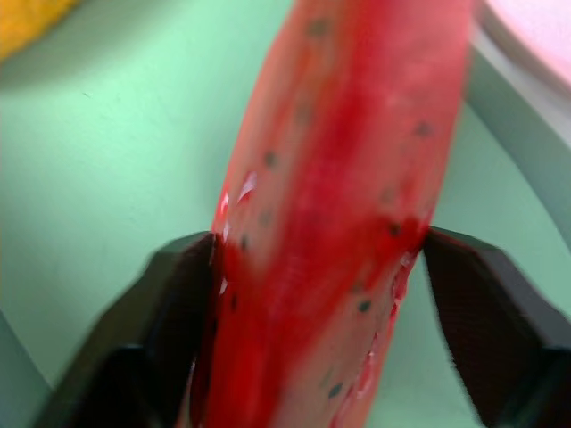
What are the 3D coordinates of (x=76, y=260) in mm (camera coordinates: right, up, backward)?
(-71, -17, -122)

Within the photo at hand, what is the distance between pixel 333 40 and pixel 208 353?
2.78 inches

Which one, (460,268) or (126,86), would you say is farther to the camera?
(126,86)

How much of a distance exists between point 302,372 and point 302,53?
63 millimetres

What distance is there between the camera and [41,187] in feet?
0.412

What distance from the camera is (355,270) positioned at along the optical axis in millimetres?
72

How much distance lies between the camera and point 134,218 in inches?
4.91

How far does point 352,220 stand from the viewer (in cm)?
6.9

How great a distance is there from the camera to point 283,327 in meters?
0.064

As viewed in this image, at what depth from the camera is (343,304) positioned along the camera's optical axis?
7.1cm

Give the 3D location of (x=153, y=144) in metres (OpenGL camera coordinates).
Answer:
(-0.047, 0.025, -0.128)

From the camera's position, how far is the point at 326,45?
7.1cm

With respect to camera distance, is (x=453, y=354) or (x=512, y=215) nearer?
(x=453, y=354)

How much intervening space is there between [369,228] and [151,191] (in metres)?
0.085

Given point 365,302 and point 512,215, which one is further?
point 512,215

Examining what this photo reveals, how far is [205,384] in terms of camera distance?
0.243 ft

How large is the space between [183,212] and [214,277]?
0.048 meters

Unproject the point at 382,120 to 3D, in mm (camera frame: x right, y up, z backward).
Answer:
(20, 18, -70)

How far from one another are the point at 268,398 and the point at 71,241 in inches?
3.75

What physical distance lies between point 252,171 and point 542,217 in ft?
0.370

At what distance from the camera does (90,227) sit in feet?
0.406
